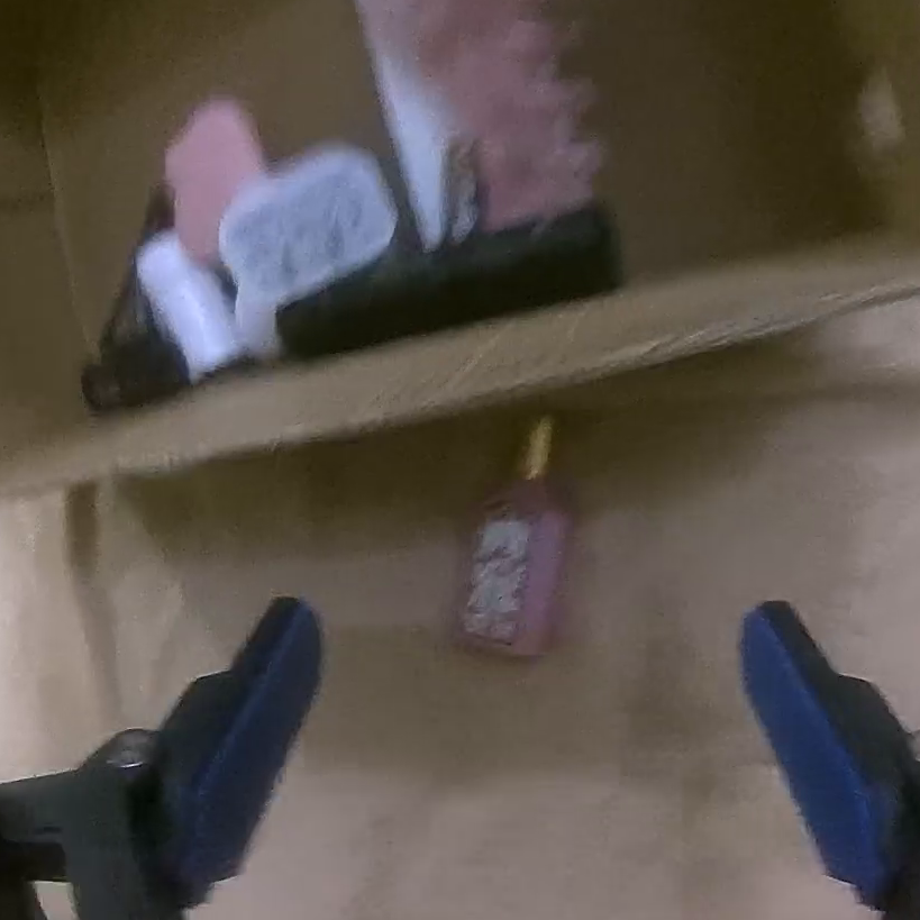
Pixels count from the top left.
How broad is the pink bottle at pixel column 522, row 537?
2.3cm
The pink bottle at pixel column 522, row 537 — how long is it?
6.1cm
Can you tell how far the pink bottle at pixel column 522, row 537 is from the camera?
17.2cm
